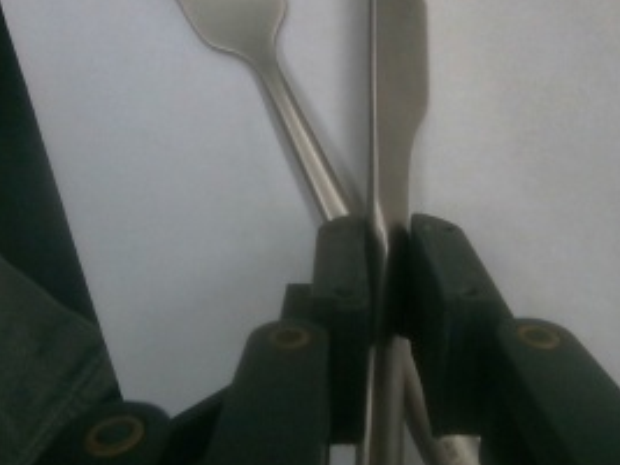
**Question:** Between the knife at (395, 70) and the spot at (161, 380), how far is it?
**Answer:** 8.7 cm

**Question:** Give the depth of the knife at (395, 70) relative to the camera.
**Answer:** 10.4 cm

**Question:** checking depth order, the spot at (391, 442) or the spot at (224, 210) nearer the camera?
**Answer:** The spot at (391, 442)

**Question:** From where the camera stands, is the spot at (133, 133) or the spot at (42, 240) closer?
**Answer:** The spot at (133, 133)

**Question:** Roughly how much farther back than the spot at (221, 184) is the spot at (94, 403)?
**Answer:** 6.1 cm

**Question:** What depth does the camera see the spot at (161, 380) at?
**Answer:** 12.0 cm

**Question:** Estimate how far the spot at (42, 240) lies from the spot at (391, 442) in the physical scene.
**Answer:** 13.4 cm

